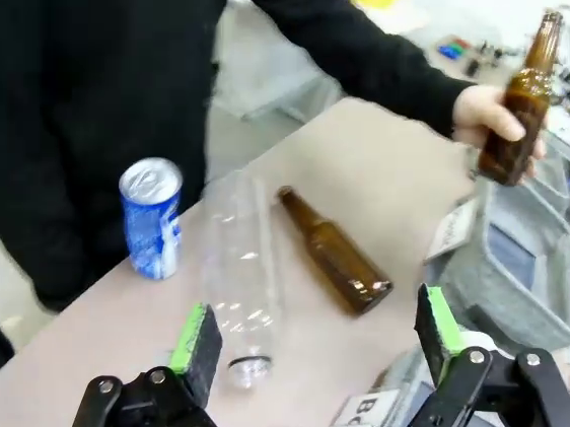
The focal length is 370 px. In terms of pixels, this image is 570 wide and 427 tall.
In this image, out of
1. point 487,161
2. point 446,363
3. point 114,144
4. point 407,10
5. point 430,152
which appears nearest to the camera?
point 446,363

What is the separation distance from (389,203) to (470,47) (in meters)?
2.206

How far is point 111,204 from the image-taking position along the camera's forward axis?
39.1 centimetres

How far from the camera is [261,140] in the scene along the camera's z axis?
1.999 metres

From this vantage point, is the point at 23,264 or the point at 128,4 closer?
the point at 128,4

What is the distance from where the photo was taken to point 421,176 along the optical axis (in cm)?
64.5

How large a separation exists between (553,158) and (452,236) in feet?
1.845

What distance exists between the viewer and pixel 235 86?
2047 mm

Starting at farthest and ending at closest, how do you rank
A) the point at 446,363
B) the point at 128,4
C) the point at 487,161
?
the point at 487,161 > the point at 128,4 > the point at 446,363

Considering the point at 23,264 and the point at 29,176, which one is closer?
the point at 29,176

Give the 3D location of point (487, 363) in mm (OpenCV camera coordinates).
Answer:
(54, 41, 83)

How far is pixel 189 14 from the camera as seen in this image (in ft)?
1.062

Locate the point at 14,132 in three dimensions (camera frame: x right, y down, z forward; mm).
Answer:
(-232, -68, 250)

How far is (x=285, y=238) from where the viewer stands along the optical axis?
47.1 cm

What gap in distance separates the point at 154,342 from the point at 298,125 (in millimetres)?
1979

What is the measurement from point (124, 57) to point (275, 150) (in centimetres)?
32.7

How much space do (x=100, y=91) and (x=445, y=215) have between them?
54.0 centimetres

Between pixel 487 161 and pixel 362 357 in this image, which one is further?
pixel 362 357

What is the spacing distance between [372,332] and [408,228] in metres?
0.198

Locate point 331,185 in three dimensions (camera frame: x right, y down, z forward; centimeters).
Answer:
(7.1, -4.4, 56.6)

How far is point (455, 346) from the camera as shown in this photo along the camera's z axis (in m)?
0.097

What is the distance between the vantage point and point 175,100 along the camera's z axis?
37.9cm

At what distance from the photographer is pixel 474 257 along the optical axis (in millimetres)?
381
